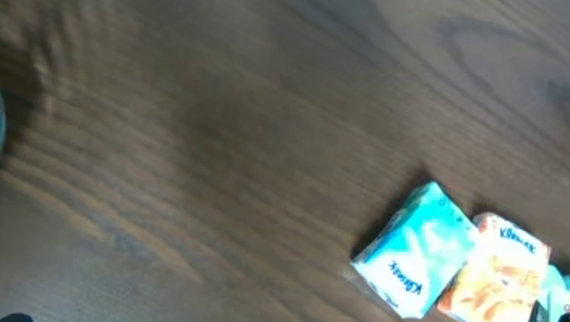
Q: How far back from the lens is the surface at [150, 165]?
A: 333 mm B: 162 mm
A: A
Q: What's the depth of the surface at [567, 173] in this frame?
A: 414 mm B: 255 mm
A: A
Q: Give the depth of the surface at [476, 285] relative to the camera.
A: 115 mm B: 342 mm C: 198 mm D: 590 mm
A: B
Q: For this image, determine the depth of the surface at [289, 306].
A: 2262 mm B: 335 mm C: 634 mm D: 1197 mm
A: B
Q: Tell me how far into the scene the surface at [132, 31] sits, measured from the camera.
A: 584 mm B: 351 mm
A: B
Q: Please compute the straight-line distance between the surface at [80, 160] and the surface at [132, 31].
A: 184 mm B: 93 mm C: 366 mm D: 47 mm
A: B
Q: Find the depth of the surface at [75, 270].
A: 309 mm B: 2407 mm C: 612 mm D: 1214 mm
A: A
